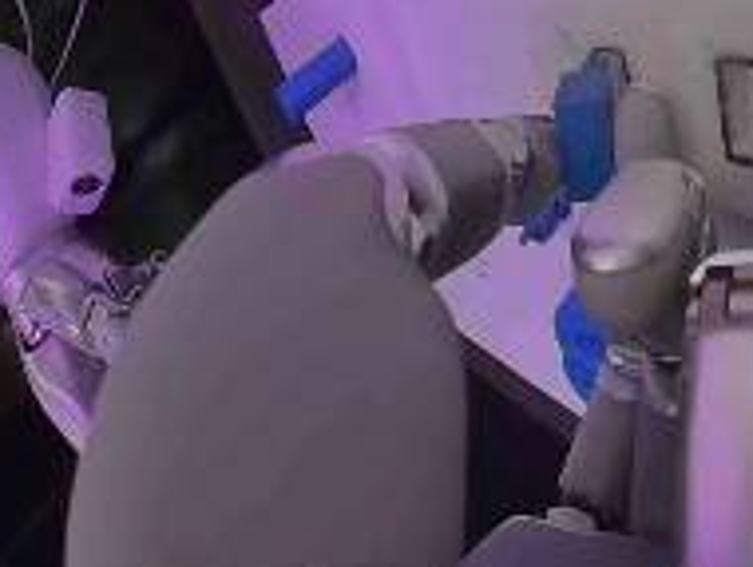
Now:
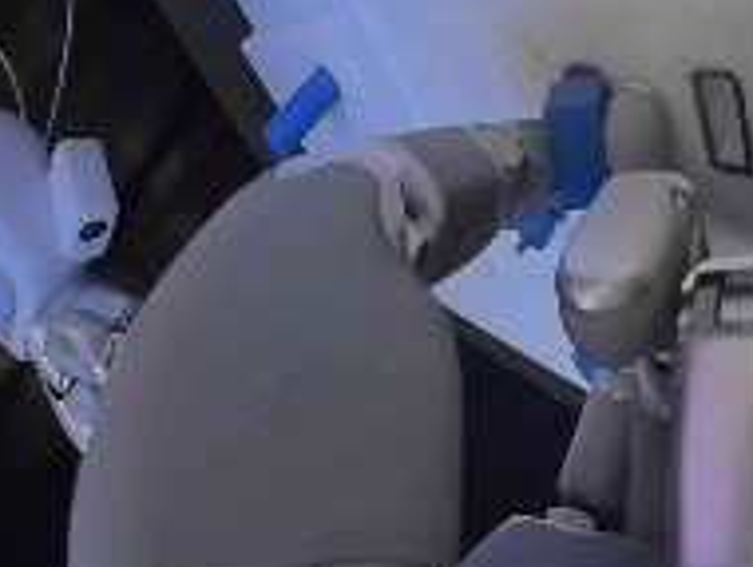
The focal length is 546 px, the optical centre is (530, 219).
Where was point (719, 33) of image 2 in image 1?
[744, 22]
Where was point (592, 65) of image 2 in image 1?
[617, 49]
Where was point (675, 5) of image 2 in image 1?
out of view
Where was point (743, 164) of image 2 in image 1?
out of view
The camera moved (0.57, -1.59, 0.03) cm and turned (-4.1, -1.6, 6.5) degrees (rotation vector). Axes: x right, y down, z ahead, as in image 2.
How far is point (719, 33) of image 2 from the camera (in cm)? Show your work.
In image 1: (744, 22)
Lens distortion: too large to triangulate
Estimated depth ≈ 10.1 cm
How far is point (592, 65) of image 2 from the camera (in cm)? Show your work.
In image 1: (617, 49)
Lens distortion: too large to triangulate
Estimated depth ≈ 12.9 cm
